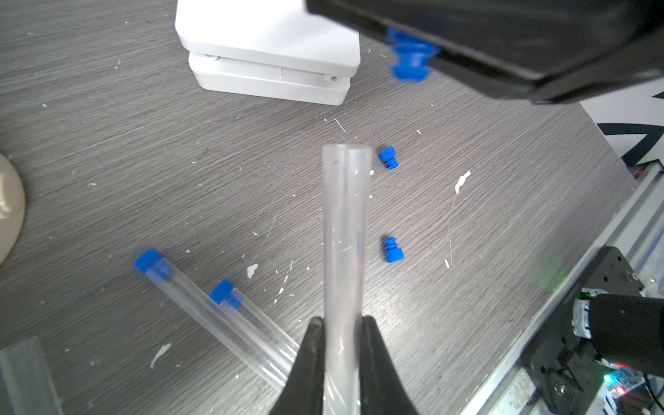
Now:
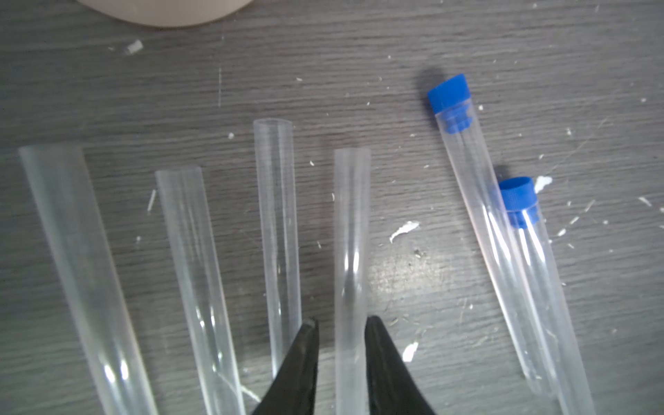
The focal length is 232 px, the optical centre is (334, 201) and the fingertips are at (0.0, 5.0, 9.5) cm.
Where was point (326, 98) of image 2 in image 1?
[67, 302]
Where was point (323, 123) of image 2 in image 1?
[69, 319]
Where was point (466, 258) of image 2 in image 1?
[216, 346]
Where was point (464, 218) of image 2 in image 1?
[199, 324]
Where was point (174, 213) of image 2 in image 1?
out of view
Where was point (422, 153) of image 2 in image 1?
[155, 298]
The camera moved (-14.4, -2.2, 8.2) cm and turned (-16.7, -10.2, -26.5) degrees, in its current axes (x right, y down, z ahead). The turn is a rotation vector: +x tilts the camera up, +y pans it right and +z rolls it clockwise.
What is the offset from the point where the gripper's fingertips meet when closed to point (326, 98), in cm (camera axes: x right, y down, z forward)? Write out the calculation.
Match in image 1: (67, 302)
Lens distortion: small
Corrected for the turn = (67, 302) rotated by (16.7, 10.2, 26.5) degrees = (148, 124)
Disparity in x = 148 - 326 = -178 px
Pixels from centre = 148 - 334 = -186 px
Depth = (focal length × move right - pixels from centre × move ahead) / disparity = (232 × (-14.4) - (-186) × 8.2) / (-178) = (-3340.8 - (-1525.2)) / (-178) = -1815.6 / (-178) = 10.2 cm
Right of the camera ≈ -0.4 cm
Down from the camera ≈ -4.2 cm
Offset = (right, down, depth) - fingertips = (-0.4, -4.2, 10.2) - (0.0, 5.0, 9.5) = (-0.4, -9.2, 0.7) cm
Between the fingers? no
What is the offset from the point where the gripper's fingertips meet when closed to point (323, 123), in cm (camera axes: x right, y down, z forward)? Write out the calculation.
Match in image 1: (69, 319)
Lens distortion: small
Corrected for the turn = (69, 319) rotated by (16.7, 10.2, 26.5) degrees = (148, 138)
Disparity in x = 148 - 323 = -175 px
Pixels from centre = 148 - 334 = -186 px
Depth = (focal length × move right - pixels from centre × move ahead) / disparity = (232 × (-14.4) - (-186) × 8.2) / (-175) = (-3340.8 - (-1525.2)) / (-175) = -1815.6 / (-175) = 10.4 cm
Right of the camera ≈ -0.5 cm
Down from the camera ≈ -3.2 cm
Offset = (right, down, depth) - fingertips = (-0.5, -3.2, 10.4) - (0.0, 5.0, 9.5) = (-0.5, -8.2, 0.9) cm
Between the fingers? no
